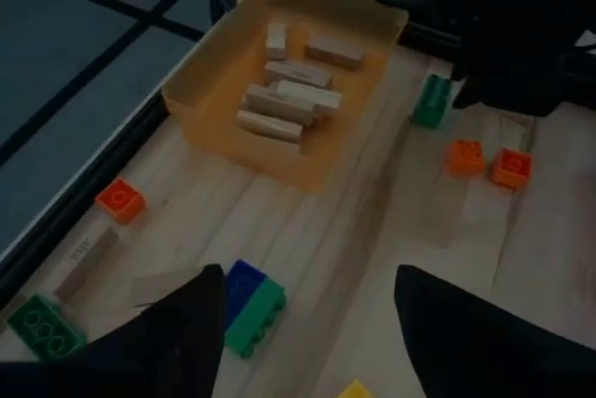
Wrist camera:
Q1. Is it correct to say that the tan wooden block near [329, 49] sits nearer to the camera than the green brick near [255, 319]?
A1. no

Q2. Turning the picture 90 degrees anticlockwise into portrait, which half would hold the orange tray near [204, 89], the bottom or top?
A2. bottom

